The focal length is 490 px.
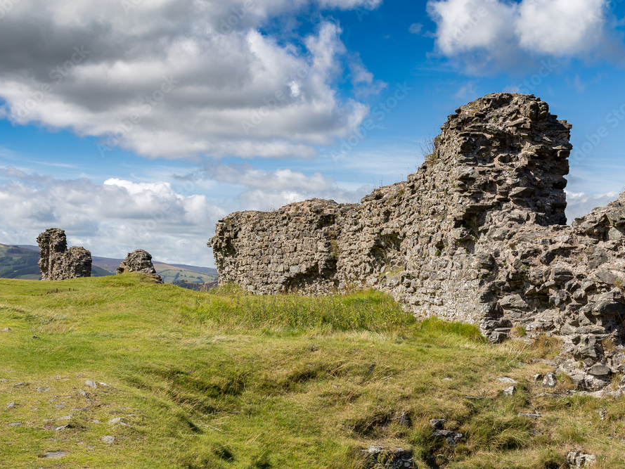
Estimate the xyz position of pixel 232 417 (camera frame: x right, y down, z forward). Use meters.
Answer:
(-1.17, 2.68, 7.14)

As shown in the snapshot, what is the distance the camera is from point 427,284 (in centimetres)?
1355

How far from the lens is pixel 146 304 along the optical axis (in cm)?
1431

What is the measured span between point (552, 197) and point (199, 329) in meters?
9.48

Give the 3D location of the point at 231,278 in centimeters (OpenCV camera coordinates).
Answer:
(-421, 227, 2539)

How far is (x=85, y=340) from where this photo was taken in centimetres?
921

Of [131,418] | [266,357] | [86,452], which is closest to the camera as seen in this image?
[86,452]

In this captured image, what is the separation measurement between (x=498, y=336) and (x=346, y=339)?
10.8ft

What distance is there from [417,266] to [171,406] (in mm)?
9308

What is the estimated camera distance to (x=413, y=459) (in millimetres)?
6500

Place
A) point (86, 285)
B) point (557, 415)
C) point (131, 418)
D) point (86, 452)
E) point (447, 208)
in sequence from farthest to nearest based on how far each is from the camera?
point (86, 285), point (447, 208), point (557, 415), point (131, 418), point (86, 452)

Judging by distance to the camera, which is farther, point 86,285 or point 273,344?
point 86,285

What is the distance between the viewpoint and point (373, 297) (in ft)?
51.2

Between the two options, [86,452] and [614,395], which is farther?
[614,395]

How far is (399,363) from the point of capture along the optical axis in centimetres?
903

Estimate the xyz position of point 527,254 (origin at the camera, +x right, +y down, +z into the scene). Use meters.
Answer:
(4.75, 0.44, 10.63)

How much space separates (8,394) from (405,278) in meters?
10.9

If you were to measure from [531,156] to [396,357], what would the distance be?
6.54 metres

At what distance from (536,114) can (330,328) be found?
25.0 feet

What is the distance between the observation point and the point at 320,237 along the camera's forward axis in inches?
829

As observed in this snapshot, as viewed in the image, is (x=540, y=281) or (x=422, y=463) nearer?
(x=422, y=463)

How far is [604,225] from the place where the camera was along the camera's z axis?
9489mm

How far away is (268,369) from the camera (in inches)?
335
